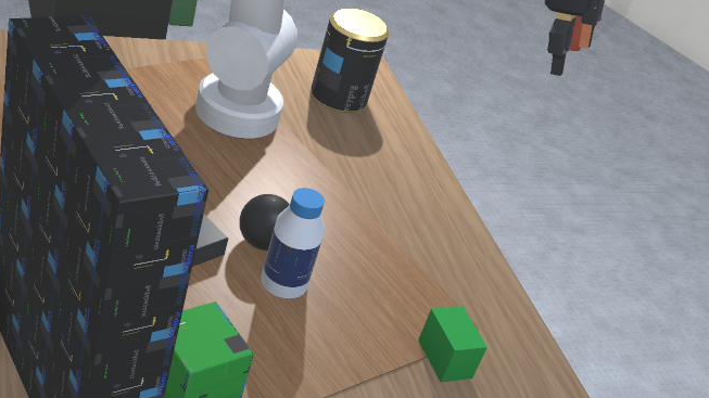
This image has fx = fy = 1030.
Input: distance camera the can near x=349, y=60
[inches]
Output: 48.6
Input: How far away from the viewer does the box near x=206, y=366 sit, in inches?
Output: 31.9
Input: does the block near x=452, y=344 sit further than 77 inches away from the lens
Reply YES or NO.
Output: NO
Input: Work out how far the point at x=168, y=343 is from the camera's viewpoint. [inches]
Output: 27.5
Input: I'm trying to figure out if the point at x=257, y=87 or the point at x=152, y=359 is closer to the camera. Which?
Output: point at x=152, y=359
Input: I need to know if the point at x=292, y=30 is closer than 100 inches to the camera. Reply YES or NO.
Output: YES
